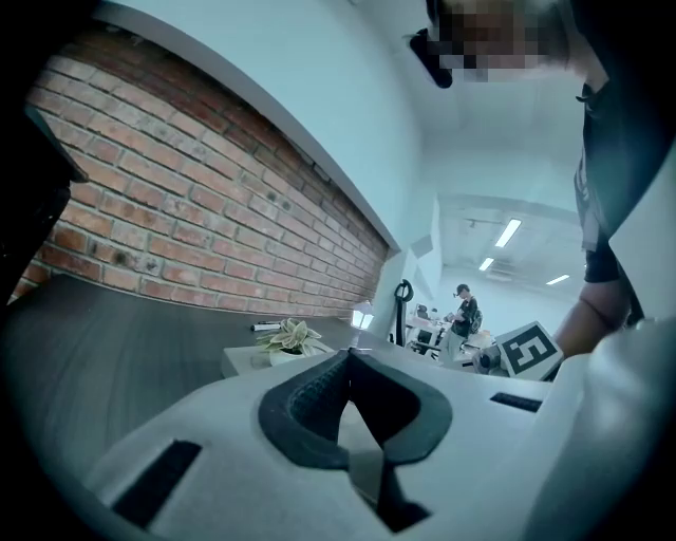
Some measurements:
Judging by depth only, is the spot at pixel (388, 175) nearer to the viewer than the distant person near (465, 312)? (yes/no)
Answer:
yes
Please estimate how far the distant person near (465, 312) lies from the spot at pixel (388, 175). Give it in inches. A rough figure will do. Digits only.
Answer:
76
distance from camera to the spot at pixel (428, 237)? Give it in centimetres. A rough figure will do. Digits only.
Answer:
133
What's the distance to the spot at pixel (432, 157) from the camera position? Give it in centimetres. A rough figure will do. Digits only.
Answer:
149
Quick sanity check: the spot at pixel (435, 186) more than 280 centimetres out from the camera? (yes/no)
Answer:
no
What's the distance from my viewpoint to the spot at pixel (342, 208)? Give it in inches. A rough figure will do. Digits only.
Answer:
34
